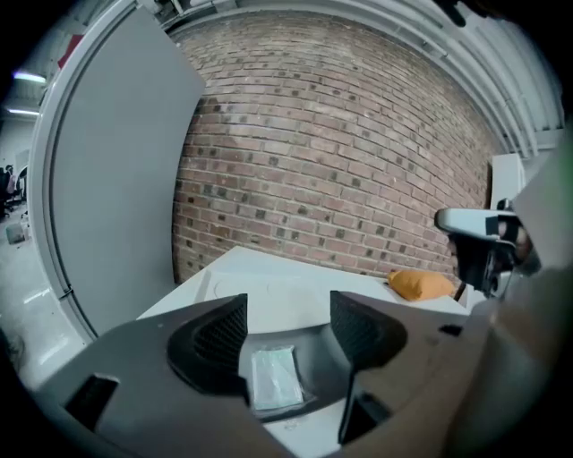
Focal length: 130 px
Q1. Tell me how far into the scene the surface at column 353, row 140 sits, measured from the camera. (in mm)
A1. About 490 mm.

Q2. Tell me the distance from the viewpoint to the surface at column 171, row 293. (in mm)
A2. About 236 mm.

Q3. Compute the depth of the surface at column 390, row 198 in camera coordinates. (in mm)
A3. About 531 mm.

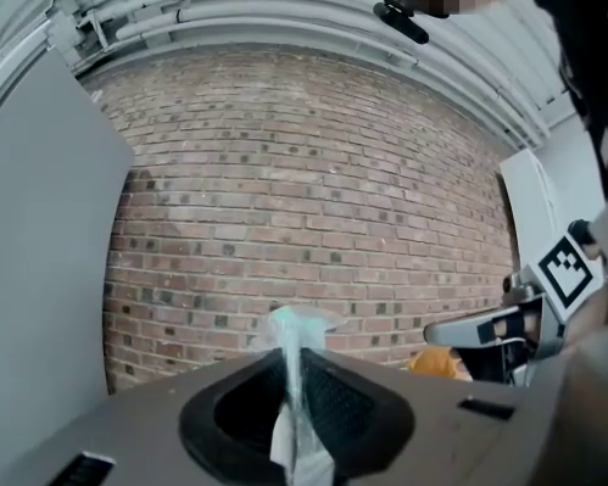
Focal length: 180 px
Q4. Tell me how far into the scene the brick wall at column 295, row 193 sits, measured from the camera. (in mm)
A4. About 649 mm.

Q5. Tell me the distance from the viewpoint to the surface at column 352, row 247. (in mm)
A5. About 647 mm.

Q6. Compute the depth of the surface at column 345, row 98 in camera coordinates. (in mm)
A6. About 823 mm.

